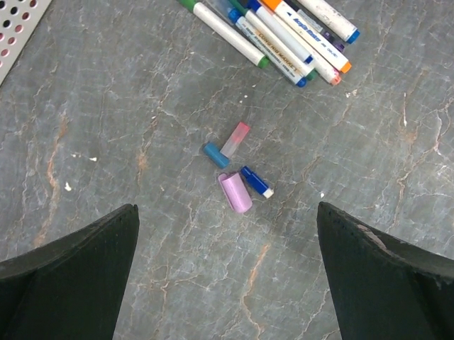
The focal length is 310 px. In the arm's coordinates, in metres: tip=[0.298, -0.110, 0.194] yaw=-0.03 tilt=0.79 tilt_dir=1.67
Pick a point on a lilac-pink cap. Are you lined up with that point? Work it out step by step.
Lilac-pink cap: at (230, 180)
Where the gripper would land if it went straight down: (250, 171)
Gap right in the picture ≈ -0.019 m
Gap up in the picture ≈ -0.009 m
Picture right, in the arm's axes = (cos(yaw), sin(yaw)) = (cos(-0.03), sin(-0.03)) = (1.000, -0.030)
Picture up, in the arm's axes = (-sin(yaw), cos(yaw)) = (0.030, 1.000)
Move = gap right × picture right + gap up × picture up = -0.019 × (1.000, -0.030) + (-0.009) × (0.030, 1.000) = (-0.019, -0.008) m
Goal = tip + move = (0.298, -0.110) + (-0.019, -0.008) = (0.279, -0.118) m
Length of the move = √((-0.019)² + (-0.008)²) = 0.021 m
Lined up (within 0.02 m)? 0.021 ≥ 0.02, so no
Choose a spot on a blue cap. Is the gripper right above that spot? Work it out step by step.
Blue cap: at (220, 159)
Where the gripper would land if it went straight down: (250, 171)
Gap right in the picture ≈ -0.031 m
Gap up in the picture ≈ 0.013 m
Picture right, in the arm's axes = (cos(yaw), sin(yaw)) = (cos(-0.03), sin(-0.03)) = (1.000, -0.030)
Picture up, in the arm's axes = (-sin(yaw), cos(yaw)) = (0.030, 1.000)
Move = gap right × picture right + gap up × picture up = -0.031 × (1.000, -0.030) + 0.013 × (0.030, 1.000) = (-0.031, 0.014) m
Goal = tip + move = (0.298, -0.110) + (-0.031, 0.014) = (0.267, -0.096) m
Length of the move = √((-0.031)² + 0.014²) = 0.034 m
Lined up (within 0.02 m)? 0.034 ≥ 0.02, so no
